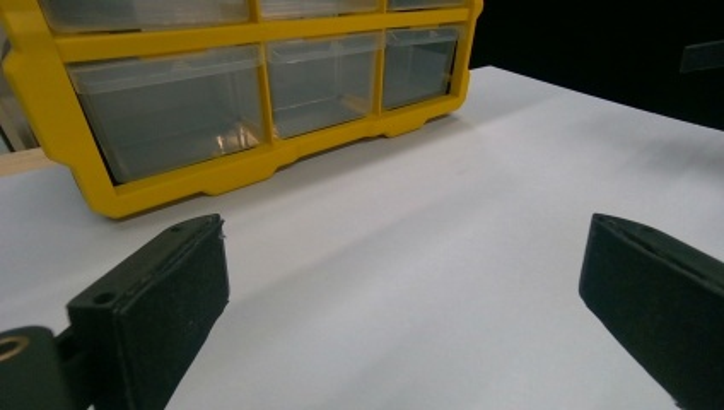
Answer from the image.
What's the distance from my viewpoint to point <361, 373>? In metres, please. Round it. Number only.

0.18

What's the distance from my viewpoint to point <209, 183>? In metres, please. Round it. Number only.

0.28

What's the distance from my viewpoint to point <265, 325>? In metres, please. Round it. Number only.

0.20

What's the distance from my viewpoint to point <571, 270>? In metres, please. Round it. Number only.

0.25

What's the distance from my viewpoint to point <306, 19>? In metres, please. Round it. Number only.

0.28

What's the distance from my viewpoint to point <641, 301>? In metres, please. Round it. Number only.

0.07

